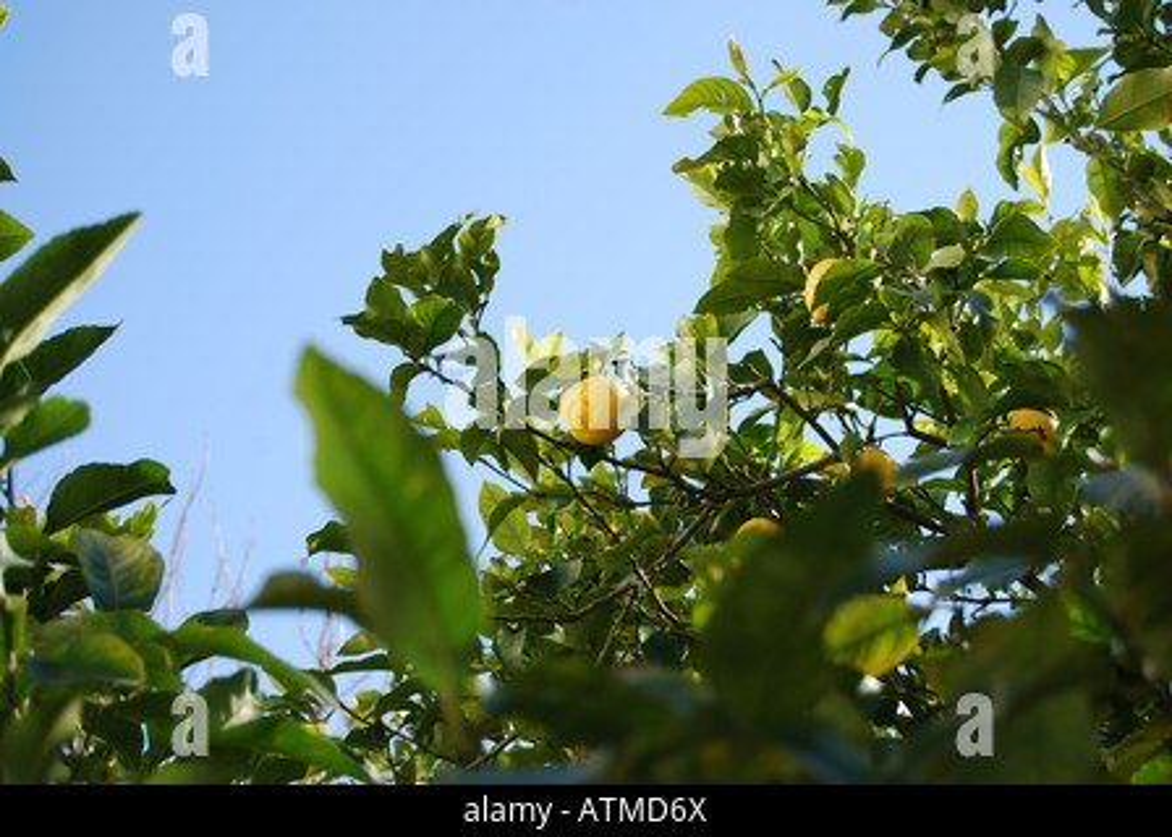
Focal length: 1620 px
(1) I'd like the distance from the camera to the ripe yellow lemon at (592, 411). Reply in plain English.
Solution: The depth of the ripe yellow lemon at (592, 411) is 1389 millimetres.
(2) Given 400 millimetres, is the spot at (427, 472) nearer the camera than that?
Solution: No
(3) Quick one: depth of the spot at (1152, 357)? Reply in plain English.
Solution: The range from the camera to the spot at (1152, 357) is 559 millimetres.
